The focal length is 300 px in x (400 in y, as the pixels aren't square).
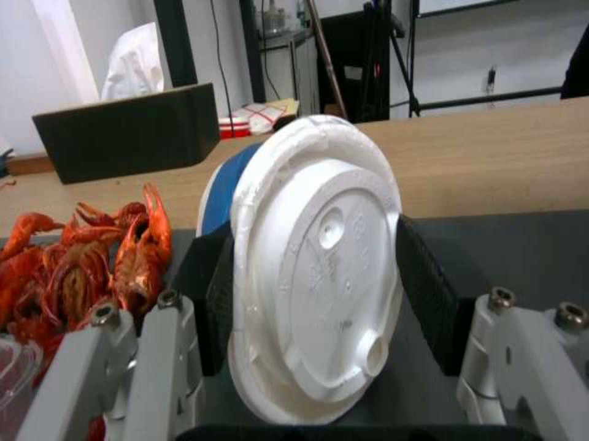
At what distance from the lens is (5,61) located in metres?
0.470

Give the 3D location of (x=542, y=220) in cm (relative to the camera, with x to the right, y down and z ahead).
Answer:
(16.4, 0.0, 19.7)

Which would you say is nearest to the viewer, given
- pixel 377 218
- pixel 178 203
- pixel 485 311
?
pixel 485 311

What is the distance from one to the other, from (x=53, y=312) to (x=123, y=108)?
27.8 cm

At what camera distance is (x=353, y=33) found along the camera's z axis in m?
2.132

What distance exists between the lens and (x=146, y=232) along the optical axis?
0.239 meters

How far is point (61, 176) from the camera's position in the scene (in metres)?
0.445

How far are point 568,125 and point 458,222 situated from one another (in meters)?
0.225

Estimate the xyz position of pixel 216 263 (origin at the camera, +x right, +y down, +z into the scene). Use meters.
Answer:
(-0.026, 0.010, 0.096)

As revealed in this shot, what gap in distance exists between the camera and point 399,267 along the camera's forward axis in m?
0.124

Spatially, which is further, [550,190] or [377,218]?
[550,190]

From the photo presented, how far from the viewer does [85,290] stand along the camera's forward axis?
0.191 meters

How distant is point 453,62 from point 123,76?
2.367m

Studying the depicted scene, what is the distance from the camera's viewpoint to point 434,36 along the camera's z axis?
2.139 meters

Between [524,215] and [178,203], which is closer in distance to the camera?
[524,215]

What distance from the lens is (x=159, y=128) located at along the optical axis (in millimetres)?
405

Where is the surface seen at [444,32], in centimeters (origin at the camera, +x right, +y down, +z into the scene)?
(106.0, -101.7, 211.7)

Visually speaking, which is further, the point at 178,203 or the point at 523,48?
the point at 523,48

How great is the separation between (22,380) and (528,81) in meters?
2.858

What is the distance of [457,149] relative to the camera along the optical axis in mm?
315

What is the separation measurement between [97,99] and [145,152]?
0.651ft

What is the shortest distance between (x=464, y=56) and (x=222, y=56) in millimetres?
1981

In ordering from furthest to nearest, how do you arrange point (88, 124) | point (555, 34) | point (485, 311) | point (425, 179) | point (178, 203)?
point (555, 34)
point (88, 124)
point (178, 203)
point (425, 179)
point (485, 311)
